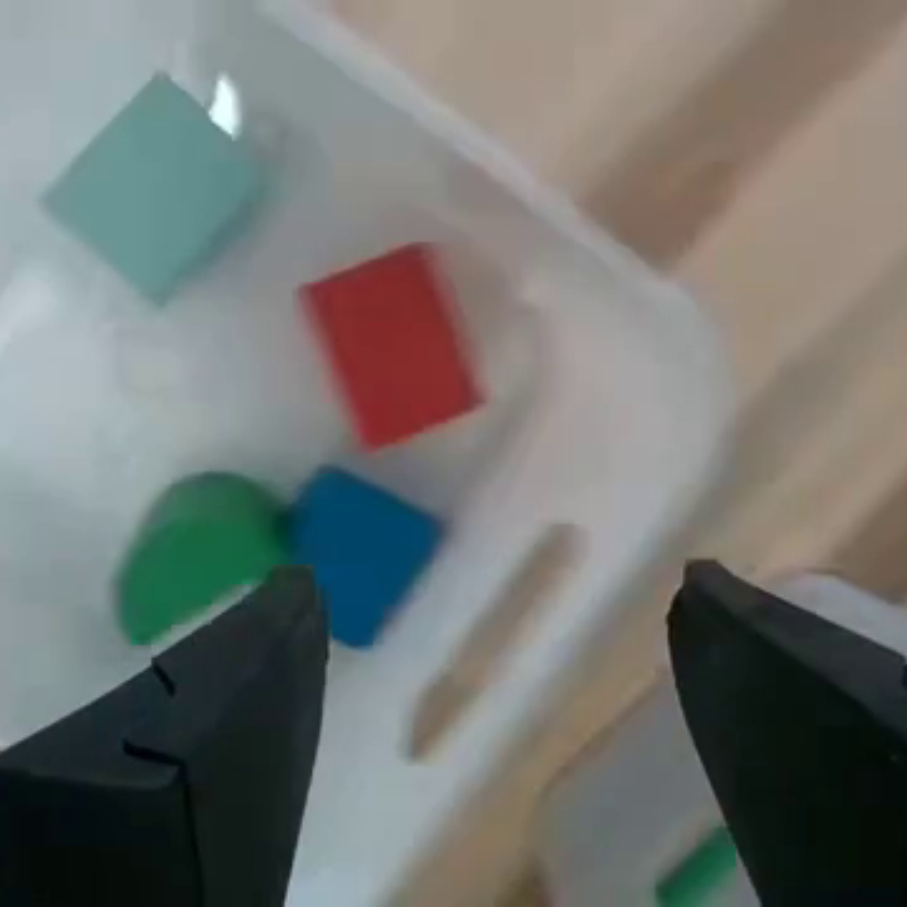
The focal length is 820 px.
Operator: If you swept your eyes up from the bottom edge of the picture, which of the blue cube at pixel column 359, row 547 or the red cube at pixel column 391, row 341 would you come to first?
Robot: The blue cube
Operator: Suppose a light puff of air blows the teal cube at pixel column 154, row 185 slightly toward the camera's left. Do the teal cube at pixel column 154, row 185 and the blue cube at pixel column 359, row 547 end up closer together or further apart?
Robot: Further apart
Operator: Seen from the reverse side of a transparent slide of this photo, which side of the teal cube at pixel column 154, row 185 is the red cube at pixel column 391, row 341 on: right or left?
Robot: Left
